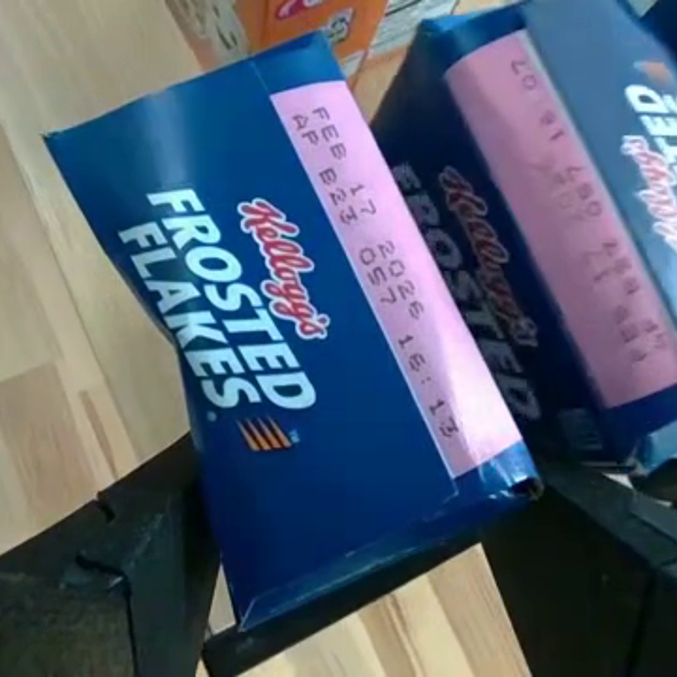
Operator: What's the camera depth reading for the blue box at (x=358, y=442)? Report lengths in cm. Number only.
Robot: 7.4
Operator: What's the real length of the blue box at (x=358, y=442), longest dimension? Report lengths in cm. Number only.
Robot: 6.6
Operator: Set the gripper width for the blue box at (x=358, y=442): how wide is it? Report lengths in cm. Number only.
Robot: 3.5
